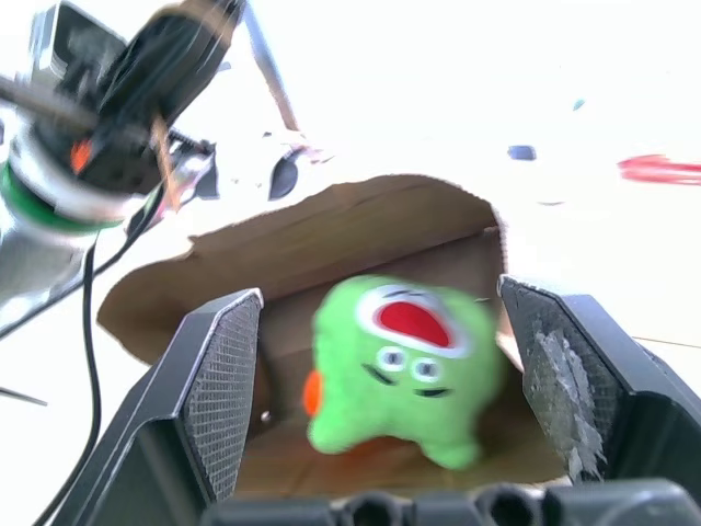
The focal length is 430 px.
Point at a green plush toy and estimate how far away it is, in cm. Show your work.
Position in the image: (408, 356)
Edges: (397, 437), (416, 285)
Size in pixels = √((416 - 397)² + (437 - 285)²) = 153 px
Real size ≈ 7.4 cm
Distance = focal length × real size / size in pixels = 430 × 7.4 / 153 = 20.8 cm
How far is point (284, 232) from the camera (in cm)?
21.5
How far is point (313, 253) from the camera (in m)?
0.239
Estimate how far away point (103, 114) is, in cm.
16.9
